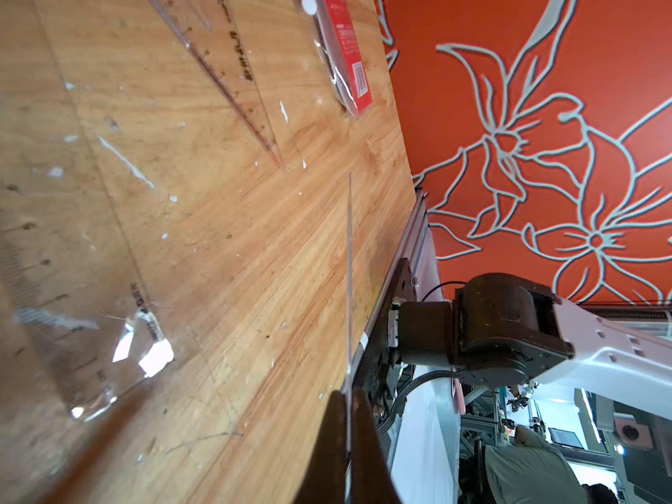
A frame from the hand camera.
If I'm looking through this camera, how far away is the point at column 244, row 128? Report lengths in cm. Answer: 15.0 cm
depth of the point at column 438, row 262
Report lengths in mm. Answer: 610 mm
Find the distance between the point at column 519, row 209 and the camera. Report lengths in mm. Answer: 494 mm
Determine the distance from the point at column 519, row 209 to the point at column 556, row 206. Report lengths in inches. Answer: 2.1 in
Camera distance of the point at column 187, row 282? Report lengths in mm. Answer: 118 mm
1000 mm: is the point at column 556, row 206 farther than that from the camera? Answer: No
